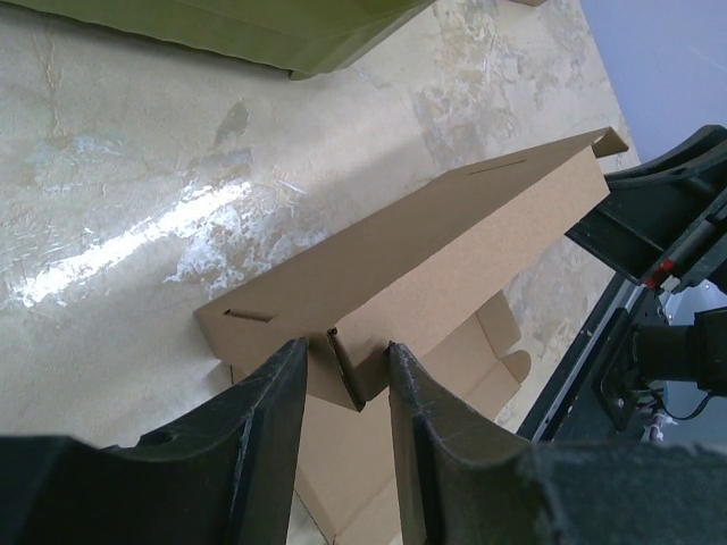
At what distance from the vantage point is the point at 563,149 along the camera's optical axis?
26.2 centimetres

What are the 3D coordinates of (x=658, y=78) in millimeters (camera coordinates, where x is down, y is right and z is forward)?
(-267, 389, 593)

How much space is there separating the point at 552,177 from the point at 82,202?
23.4 cm

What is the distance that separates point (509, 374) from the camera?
39.6cm

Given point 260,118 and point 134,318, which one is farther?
point 260,118

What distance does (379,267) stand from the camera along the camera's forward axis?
7.21 inches

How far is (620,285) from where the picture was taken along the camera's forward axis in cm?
54.9

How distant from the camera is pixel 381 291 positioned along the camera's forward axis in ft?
0.51

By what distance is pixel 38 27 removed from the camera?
0.21 metres

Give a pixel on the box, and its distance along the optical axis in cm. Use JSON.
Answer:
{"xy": [454, 239], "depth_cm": 17.9}

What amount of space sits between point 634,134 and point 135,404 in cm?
71.6

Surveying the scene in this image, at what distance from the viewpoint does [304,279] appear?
215 millimetres

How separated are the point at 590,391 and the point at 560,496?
499mm

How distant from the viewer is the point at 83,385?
206mm

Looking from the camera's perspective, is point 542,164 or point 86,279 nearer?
point 86,279

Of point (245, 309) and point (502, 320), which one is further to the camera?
point (502, 320)

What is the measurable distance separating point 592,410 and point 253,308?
1.344ft

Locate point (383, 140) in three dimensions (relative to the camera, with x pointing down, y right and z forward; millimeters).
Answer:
(-104, 10, 338)
